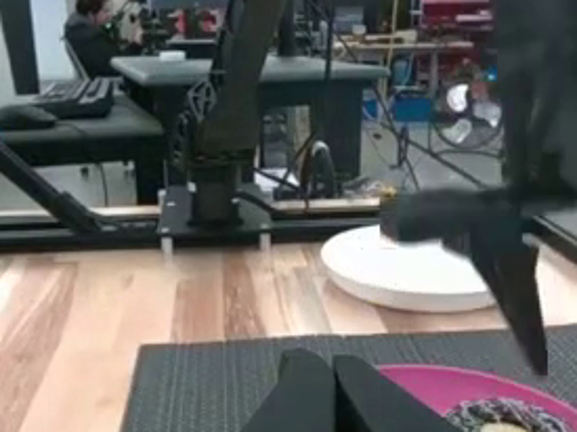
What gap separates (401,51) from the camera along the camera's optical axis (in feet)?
11.462

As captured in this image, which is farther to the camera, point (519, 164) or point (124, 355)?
point (124, 355)

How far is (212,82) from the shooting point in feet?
2.212

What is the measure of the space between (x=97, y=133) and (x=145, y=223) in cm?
60.1

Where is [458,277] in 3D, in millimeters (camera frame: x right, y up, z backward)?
(151, -56, -614)

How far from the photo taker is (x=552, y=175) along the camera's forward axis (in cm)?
30.4

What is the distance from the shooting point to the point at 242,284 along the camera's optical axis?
645 mm

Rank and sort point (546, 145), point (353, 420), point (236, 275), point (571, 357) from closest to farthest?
point (353, 420) → point (546, 145) → point (571, 357) → point (236, 275)

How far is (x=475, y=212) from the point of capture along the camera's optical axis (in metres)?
0.297

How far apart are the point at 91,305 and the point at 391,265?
0.904 feet

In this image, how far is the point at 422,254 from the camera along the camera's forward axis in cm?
66.8

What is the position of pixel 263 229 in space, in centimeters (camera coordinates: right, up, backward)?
(-2.8, -1.6, -75.2)

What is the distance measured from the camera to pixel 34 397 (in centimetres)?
44.8

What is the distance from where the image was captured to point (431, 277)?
2.011 ft

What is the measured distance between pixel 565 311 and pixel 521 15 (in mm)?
350

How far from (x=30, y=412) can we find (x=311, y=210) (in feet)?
1.497

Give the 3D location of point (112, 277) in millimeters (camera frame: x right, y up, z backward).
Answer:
(-173, -61, -666)

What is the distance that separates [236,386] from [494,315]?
0.774 ft

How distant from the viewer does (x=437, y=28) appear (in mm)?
3494

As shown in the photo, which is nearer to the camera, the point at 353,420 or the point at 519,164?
the point at 353,420

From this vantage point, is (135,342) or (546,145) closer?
(546,145)

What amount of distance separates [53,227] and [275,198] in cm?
26.7

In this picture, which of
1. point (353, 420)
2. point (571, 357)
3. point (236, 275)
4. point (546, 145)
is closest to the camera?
point (353, 420)
